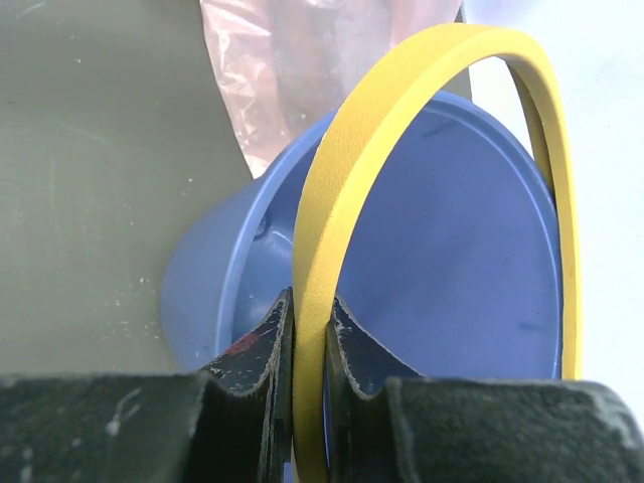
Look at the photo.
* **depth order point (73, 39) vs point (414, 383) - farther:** Point (73, 39)
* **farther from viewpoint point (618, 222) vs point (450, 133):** Point (618, 222)
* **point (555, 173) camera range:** 239 mm
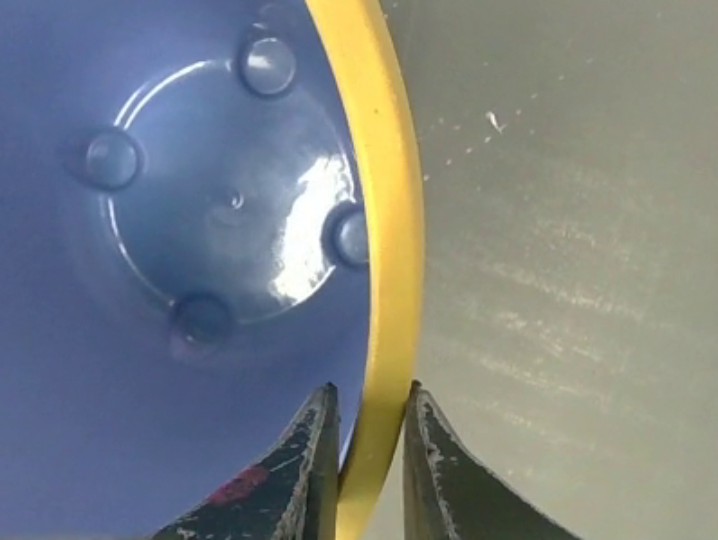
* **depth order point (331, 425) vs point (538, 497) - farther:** Point (538, 497)
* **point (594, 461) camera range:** 422 mm
